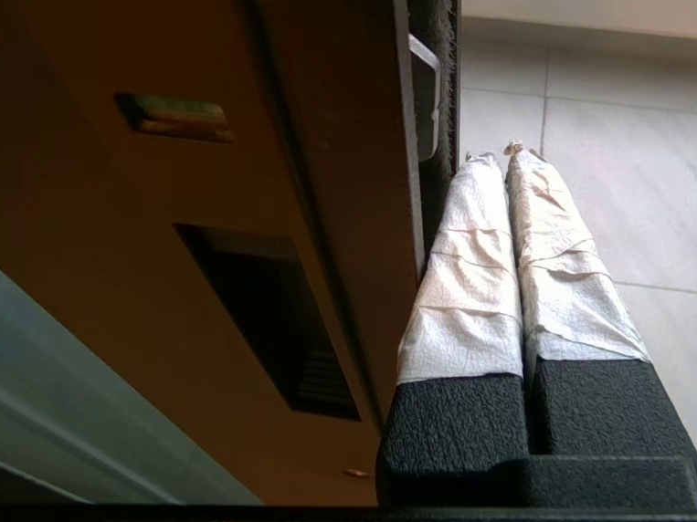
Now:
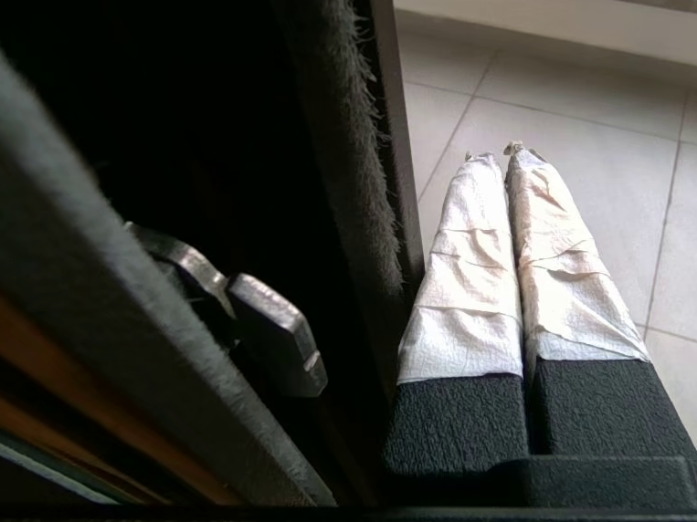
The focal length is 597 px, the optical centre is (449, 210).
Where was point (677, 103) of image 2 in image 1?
[540, 62]
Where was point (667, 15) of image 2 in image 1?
out of view
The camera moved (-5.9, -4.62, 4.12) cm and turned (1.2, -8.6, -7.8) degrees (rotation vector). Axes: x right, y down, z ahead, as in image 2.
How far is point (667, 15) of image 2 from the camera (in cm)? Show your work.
Match in image 1: out of view, so can't triangulate
Depth: about 161.1 cm
